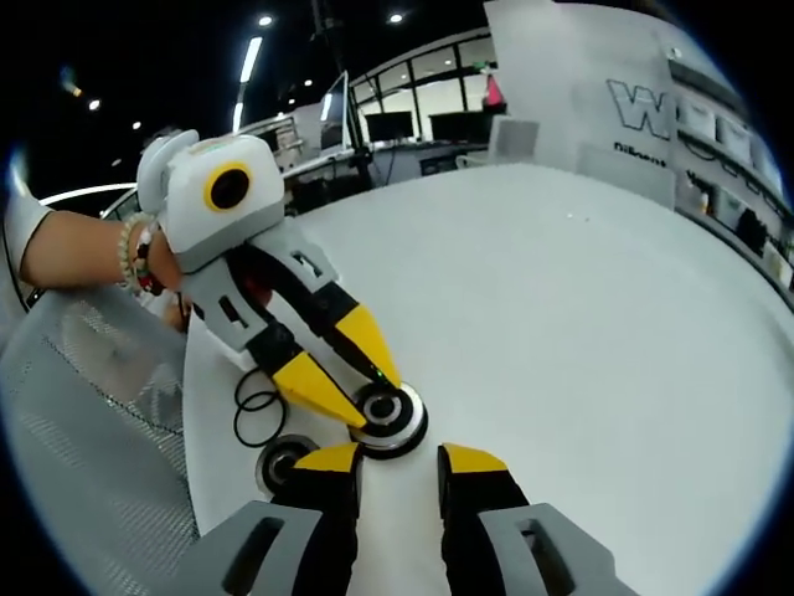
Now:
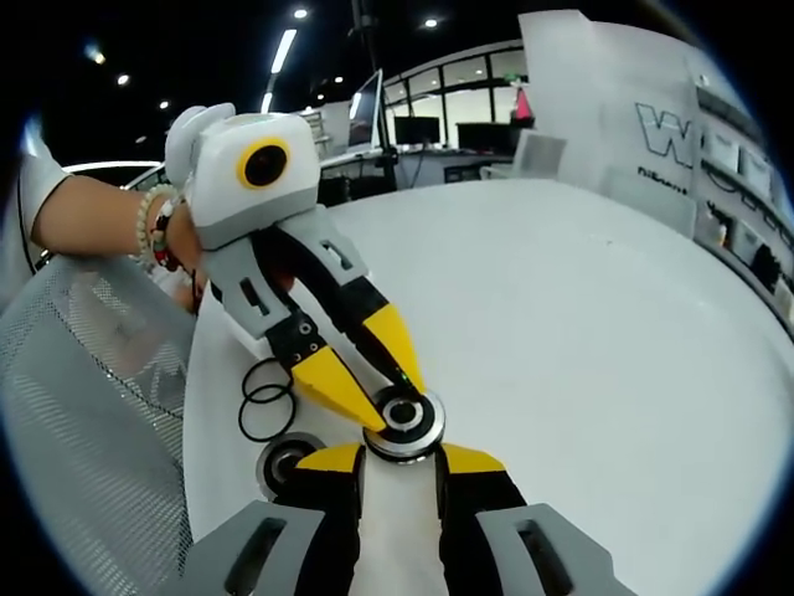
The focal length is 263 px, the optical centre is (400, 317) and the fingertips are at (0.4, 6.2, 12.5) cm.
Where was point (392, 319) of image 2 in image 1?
[364, 320]
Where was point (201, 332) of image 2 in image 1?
[192, 349]
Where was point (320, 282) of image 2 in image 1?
[294, 292]
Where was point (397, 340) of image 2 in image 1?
[370, 339]
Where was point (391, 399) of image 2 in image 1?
[370, 395]
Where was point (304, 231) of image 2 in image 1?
[274, 245]
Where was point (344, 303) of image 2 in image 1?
[318, 309]
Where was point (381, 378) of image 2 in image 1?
[360, 376]
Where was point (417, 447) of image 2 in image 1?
[399, 439]
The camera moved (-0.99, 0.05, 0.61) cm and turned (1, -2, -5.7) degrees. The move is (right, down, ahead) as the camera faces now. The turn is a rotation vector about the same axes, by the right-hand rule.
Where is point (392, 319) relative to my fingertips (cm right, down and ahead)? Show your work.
Match in image 1: (364, 320)
Lens distortion: small
Corrected for the turn = (364, 320) rotated by (-1, 2, 5.7) degrees = (373, 321)
Parallax in x = 373 − 392 = -19 px
Pixels from centre = 373 − 400 = -27 px
Depth = (focal length × move right − pixels from centre × move ahead) / parallax = (263 × (-0.99) − (-27) × 0.61) / (-19) = (-260.37 − (-16.47)) / (-19) = -243.9 / (-19) = 12.8 cm
Right of the camera = (x − centre x) × depth / focal length = (392 − 400) × 12.8 / 263 = -0.4 cm
Down from the camera = (y − centre y) × depth / focal length = (319 − 317) × 12.8 / 263 = 0.1 cm
Offset = (right, down, depth) − fingertips = (-0.4, 0.1, 12.8) − (0.4, 6.2, 12.5) = (-0.8, -6.1, 0.3) cm
If I closed now, would that point be between the fingertips? no
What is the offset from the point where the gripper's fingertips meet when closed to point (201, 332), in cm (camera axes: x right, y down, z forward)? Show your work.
Match in image 1: (192, 349)
Lens distortion: too large to triangulate
Depth by eye ≈ 22.5 cm
Right of the camera ≈ -21.5 cm
Down from the camera ≈ 1.6 cm
Offset = (right, down, depth) − fingertips = (-21.5, 1.6, 22.5) − (0.4, 6.2, 12.5) = (-21.9, -4.6, 10.0) cm
If I closed now, would that point be between the fingertips? no
